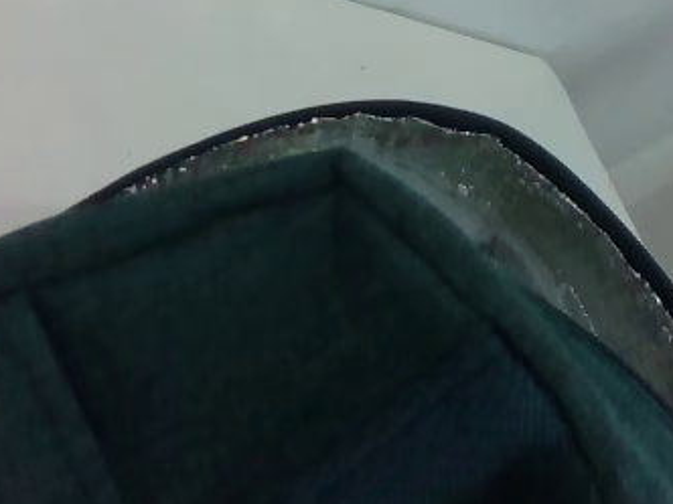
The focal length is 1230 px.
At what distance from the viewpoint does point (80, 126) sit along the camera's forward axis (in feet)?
1.555

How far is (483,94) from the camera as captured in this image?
82.2cm

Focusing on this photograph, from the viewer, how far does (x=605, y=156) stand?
1322 millimetres

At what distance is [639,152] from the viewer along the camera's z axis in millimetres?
1367

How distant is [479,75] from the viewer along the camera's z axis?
828 mm

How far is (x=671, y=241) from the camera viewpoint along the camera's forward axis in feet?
5.203

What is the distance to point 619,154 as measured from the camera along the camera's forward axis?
1.345m

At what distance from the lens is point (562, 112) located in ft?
3.090

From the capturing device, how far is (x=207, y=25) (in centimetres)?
57.9
